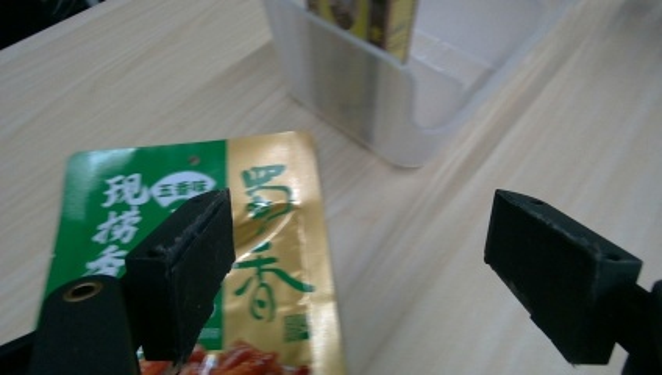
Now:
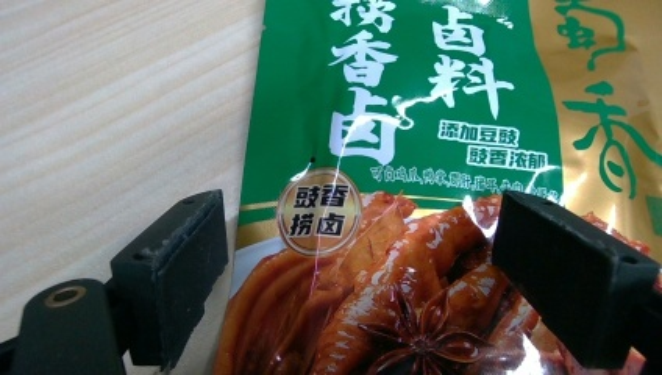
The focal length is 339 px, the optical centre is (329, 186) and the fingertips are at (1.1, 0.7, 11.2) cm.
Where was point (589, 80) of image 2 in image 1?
[255, 242]
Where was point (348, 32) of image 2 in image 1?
[100, 248]
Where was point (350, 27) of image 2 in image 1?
[102, 244]
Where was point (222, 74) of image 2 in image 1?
[27, 290]
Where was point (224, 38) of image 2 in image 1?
[33, 263]
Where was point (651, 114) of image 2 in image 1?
[301, 253]
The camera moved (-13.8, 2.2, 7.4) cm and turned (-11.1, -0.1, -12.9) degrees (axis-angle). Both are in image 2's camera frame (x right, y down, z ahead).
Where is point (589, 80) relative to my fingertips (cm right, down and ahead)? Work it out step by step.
In image 1: (255, 242)
Lens distortion: small
With the camera's turn undone = (255, 242) rotated by (11.1, 0.1, 12.9) degrees = (253, 159)
Disparity in x = 253 − 589 = -336 px
Pixels from centre = 253 − 329 = -76 px
Depth = (focal length × move right − pixels from centre × move ahead) ÷ disparity = (339 × (-13.8) − (-76) × 7.4) ÷ (-336) = (-4678.2 − (-562.4)) ÷ (-336) = -4115.8 ÷ (-336) = 12.2 cm
Right of the camera = (x − centre x) × depth ÷ focal length = (589 − 329) × 12.2 ÷ 339 = 9.4 cm
Down from the camera = (y − centre y) × depth ÷ focal length = (80 − 186) × 12.2 ÷ 339 = -3.8 cm
Offset = (right, down, depth) − fingertips = (9.4, -3.8, 12.2) − (1.1, 0.7, 11.2) = (8.3, -4.5, 1.0) cm
Would the fingertips close on that exact spot? no
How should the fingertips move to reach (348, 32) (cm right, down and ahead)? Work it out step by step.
In image 1: (100, 248)
Lens distortion: small
With the camera's turn undone = (100, 248) rotated by (11.1, 0.1, 12.9) degrees = (101, 130)
Disparity in x = 101 − 348 = -247 px
Pixels from centre = 101 − 329 = -228 px
Depth = (focal length × move right − pixels from centre × move ahead) ÷ disparity = (339 × (-13.8) − (-228) × 7.4) ÷ (-247) = (-4678.2 − (-1687.2)) ÷ (-247) = -2991 ÷ (-247) = 12.1 cm
Right of the camera = (x − centre x) × depth ÷ focal length = (348 − 329) × 12.1 ÷ 339 = 0.7 cm
Down from the camera = (y − centre y) × depth ÷ focal length = (32 − 186) × 12.1 ÷ 339 = -5.5 cm
Offset = (right, down, depth) − fingertips = (0.7, -5.5, 12.1) − (1.1, 0.7, 11.2) = (-0.4, -6.2, 0.9) cm
Would the fingertips close on that exact spot? no
